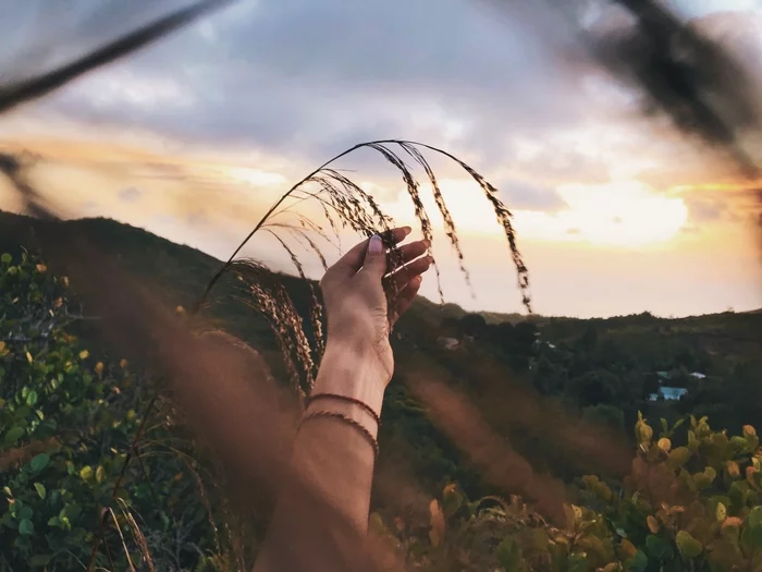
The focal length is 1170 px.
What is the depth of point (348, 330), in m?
1.017
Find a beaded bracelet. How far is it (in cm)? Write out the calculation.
Location: (348, 423)
Edge pixels: (307, 413), (378, 442)
Size in pixels = sqrt((378 - 307)**2 + (442 - 413)**2) = 77 px
True size ~ 6.3 cm
Distance = focal length * true size / size in pixels = 1170 * 6.3 / 77 = 95.7 cm
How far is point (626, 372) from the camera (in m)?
1.279
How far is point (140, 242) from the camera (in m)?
1.197
